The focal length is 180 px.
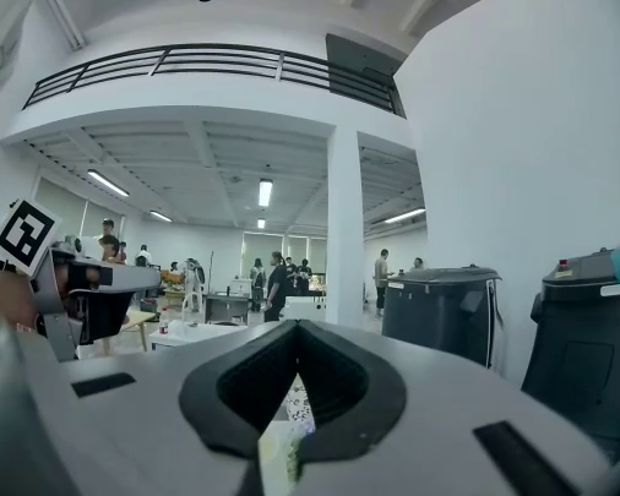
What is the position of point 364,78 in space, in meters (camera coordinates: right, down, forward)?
(0.813, -2.337, 1.954)

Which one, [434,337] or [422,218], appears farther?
[422,218]

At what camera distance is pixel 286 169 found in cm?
279.8

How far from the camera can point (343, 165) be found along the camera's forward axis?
145.8cm

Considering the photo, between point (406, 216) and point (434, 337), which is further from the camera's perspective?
point (406, 216)

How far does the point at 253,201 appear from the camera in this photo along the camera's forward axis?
420.9cm

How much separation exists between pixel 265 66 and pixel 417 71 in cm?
185.0

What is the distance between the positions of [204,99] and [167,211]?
444.6cm

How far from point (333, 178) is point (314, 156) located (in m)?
1.113

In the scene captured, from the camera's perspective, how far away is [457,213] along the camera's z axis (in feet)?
4.479

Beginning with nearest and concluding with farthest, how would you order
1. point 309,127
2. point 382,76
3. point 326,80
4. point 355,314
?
point 355,314 → point 309,127 → point 326,80 → point 382,76

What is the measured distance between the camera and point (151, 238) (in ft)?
13.993

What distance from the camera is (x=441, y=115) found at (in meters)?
1.370

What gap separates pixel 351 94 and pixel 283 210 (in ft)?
10.222

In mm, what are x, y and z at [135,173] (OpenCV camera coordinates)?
(-3362, -1371, 2531)

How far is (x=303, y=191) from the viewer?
3698 mm

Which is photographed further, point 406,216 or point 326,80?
point 406,216

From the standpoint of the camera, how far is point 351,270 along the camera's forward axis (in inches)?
54.00

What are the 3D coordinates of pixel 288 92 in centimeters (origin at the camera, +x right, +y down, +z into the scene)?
(-18.5, -147.0, 140.0)

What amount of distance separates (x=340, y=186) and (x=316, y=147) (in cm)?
112.4

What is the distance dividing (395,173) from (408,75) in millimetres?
1469

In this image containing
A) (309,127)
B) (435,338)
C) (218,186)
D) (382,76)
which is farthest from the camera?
(382,76)

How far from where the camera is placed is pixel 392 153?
1877mm
